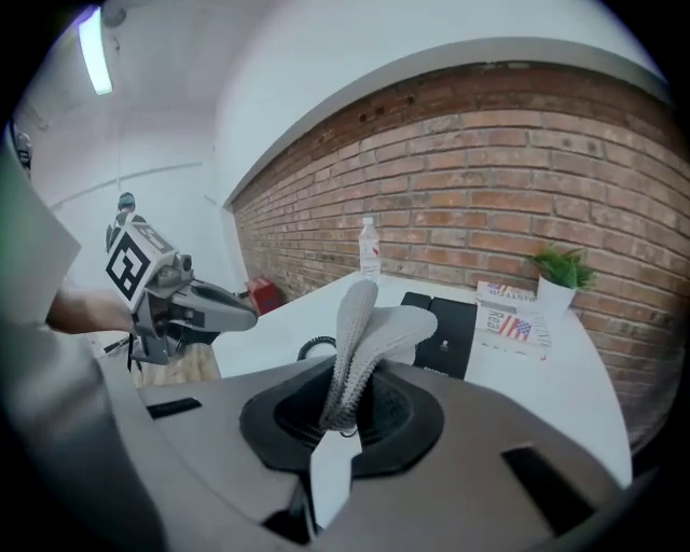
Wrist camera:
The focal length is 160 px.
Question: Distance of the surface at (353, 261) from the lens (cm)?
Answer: around 75.4cm

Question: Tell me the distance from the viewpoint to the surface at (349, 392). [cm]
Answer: around 7.2cm

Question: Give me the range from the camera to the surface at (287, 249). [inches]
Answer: around 45.7in

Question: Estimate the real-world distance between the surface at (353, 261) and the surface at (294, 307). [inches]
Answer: around 14.9in

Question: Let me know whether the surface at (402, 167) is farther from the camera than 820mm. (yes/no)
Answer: no

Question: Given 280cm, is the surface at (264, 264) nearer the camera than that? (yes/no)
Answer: yes

